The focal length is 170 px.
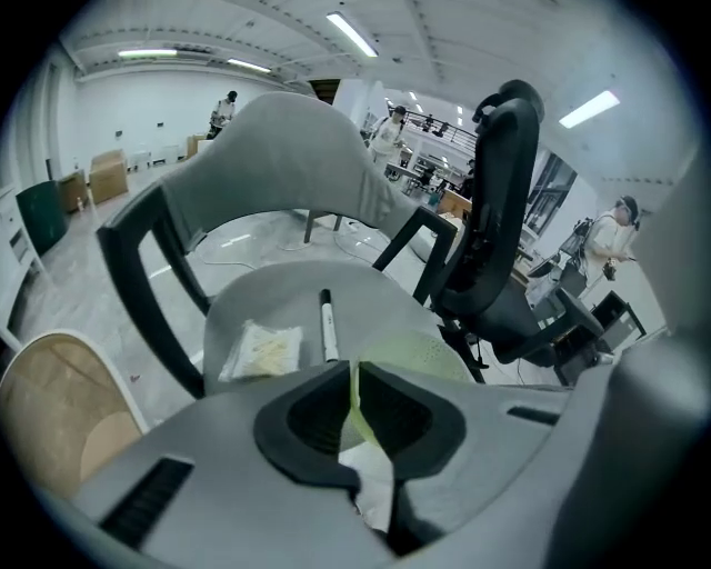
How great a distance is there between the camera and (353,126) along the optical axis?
33.2 cm

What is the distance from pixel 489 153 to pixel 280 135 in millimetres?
753

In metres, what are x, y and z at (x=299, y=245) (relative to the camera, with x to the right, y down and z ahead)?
(-0.403, -0.272, 1.206)

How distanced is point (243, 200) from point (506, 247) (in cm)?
63.5

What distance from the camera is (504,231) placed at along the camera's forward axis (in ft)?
1.147

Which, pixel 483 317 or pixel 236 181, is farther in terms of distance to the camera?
pixel 483 317

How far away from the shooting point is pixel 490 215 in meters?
0.490

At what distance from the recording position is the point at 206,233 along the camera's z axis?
0.222 metres

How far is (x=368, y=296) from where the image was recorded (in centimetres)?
36.2

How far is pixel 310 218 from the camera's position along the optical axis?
1139 mm

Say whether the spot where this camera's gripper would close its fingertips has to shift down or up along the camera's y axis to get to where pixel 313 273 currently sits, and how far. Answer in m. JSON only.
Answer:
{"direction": "up", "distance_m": 0.070}

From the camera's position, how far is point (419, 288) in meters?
0.408

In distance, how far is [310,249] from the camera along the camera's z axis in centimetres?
120.7

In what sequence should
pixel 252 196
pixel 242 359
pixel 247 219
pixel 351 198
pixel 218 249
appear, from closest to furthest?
pixel 242 359
pixel 252 196
pixel 351 198
pixel 218 249
pixel 247 219

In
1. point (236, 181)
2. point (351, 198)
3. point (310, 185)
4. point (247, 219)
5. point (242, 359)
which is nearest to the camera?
point (242, 359)

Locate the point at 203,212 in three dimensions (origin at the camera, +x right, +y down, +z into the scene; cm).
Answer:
(-23.8, -10.9, 20.4)

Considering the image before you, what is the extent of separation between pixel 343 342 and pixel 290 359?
3.60 inches

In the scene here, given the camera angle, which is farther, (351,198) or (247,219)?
(247,219)

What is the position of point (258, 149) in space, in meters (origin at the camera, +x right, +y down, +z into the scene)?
(-0.185, -0.257, 0.251)

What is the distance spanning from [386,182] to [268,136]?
291 millimetres

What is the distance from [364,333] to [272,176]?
1.227 ft

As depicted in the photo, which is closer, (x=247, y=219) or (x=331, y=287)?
(x=331, y=287)

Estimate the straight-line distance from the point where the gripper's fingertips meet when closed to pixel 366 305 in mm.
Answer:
228

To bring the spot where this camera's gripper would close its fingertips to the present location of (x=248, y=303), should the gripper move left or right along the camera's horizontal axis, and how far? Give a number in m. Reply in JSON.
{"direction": "left", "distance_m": 0.187}

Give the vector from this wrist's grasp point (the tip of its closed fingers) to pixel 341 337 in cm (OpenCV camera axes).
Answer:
(-2.7, 3.7, 15.3)

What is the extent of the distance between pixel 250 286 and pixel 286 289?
6.9 cm

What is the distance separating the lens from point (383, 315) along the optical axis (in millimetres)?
329
